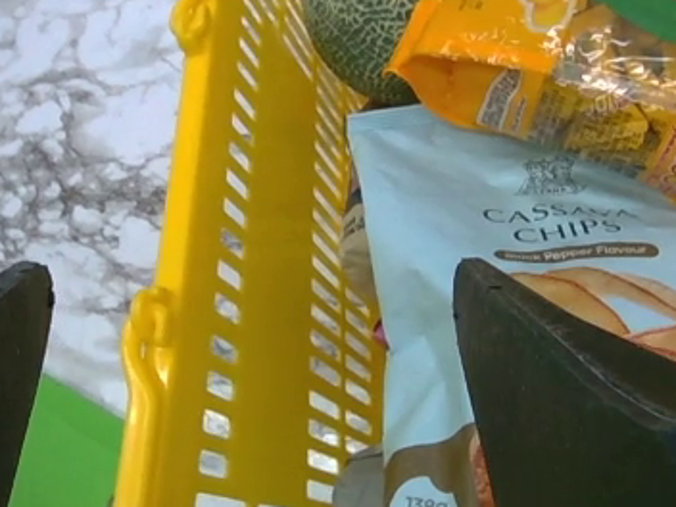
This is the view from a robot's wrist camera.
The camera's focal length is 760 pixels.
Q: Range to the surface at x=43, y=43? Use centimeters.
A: 76.5 cm
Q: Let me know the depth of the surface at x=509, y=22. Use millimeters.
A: 306 mm
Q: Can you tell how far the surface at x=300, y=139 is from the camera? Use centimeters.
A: 42.5 cm
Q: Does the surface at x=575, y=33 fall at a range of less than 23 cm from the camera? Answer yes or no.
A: No
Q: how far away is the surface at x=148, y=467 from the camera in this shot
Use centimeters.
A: 26.4 cm
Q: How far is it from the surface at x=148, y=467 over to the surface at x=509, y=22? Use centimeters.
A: 22.0 cm
